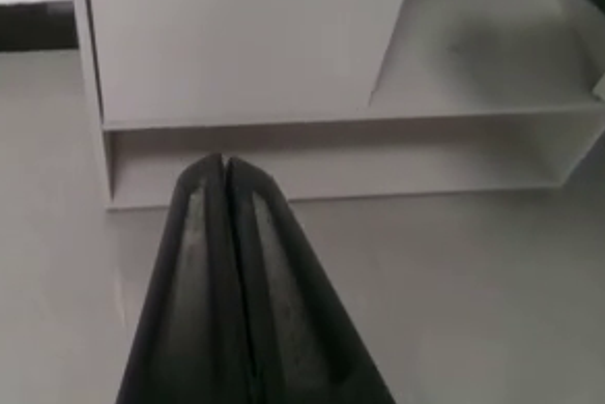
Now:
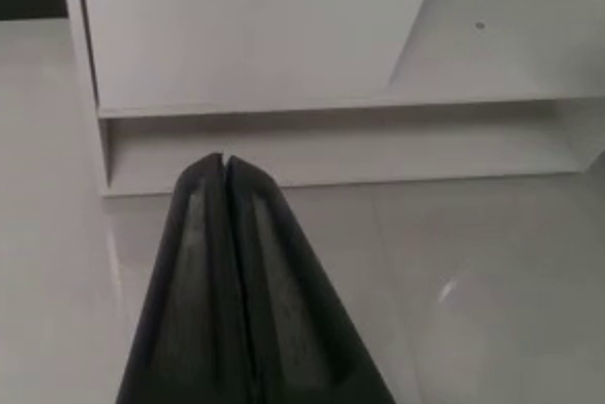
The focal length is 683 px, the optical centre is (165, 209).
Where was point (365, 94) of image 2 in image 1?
[349, 109]
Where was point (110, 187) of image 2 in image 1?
[113, 200]
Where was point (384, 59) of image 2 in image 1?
[364, 75]
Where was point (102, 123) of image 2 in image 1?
[106, 135]
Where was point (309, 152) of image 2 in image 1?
[300, 169]
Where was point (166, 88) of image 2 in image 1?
[165, 102]
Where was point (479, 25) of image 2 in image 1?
[453, 48]
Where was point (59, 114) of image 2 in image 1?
[64, 136]
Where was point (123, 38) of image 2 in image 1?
[125, 55]
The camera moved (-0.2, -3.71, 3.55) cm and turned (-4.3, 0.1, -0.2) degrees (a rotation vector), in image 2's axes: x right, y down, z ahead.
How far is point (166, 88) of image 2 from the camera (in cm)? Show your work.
Match in image 1: (165, 102)
Lens distortion: small
Without the rotation = (165, 102) rotated by (4.3, -0.1, 0.2) degrees = (164, 49)
Disparity in y = 49 - 88 = -39 px
Pixels from centre = 49 - 209 = -160 px
Depth = (focal length * move down - pixels from centre * move ahead) / disparity = (683 * (-3.71) - (-160) * 3.55) / (-39) = (-2533.93 - (-568)) / (-39) = -1965.93 / (-39) = 50.4 cm
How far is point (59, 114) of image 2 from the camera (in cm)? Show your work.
Match in image 1: (64, 136)
Lens distortion: small
Without the rotation = (64, 136) rotated by (4.3, -0.1, 0.2) degrees = (62, 83)
Disparity in y = 83 - 114 = -31 px
Pixels from centre = 83 - 209 = -126 px
Depth = (focal length * move down - pixels from centre * move ahead) / disparity = (683 * (-3.71) - (-126) * 3.55) / (-31) = (-2533.93 - (-447.3)) / (-31) = -2086.63 / (-31) = 67.3 cm
